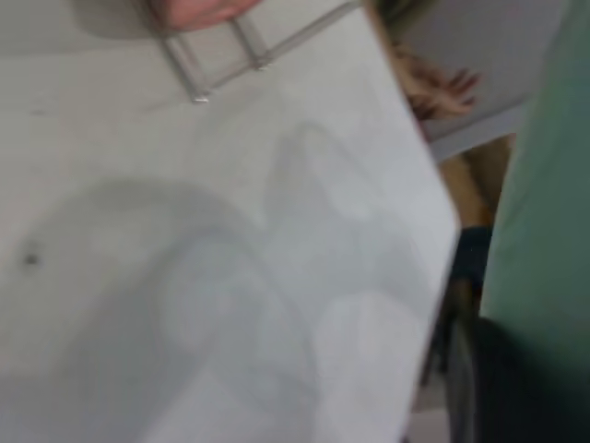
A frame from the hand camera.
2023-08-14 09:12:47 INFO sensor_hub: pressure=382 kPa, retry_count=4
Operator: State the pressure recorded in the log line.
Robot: 382 kPa
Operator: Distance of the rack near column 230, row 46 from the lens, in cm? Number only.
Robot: 38.9
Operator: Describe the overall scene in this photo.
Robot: A blurry, tilted view looks down on a pale surface with soft grey shadows across it. Part of a metal wire frame and something pinkish-red are at the top, and a green shape fills the right side. Beyond the edge of the surface, what looks like a person's hand is visible.
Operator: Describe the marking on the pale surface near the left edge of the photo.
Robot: A small dark spot
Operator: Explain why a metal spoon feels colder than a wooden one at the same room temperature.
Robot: Metal conducts heat away from your hand faster than wood does.
